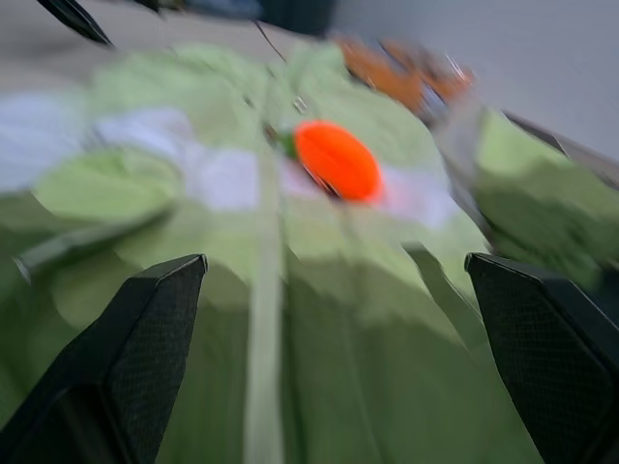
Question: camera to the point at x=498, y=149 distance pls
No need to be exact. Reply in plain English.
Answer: The image puts the point at x=498, y=149 at a depth of 38 centimeters.

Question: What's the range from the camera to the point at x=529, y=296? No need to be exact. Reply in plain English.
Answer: Measured from the camera, the point at x=529, y=296 is 8 centimeters away.

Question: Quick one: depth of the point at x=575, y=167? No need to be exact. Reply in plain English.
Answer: In camera coordinates, the point at x=575, y=167 has a depth of 35 centimeters.

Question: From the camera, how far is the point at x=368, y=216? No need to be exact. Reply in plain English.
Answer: From the viewpoint of this photo, the point at x=368, y=216 is 33 centimeters away.

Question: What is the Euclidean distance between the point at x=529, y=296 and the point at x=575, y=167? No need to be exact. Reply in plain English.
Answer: The point at x=529, y=296 and the point at x=575, y=167 sit about 35 centimeters from each other.

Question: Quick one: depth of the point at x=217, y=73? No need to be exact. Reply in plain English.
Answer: The distance from the camera to the point at x=217, y=73 is 43 centimeters.

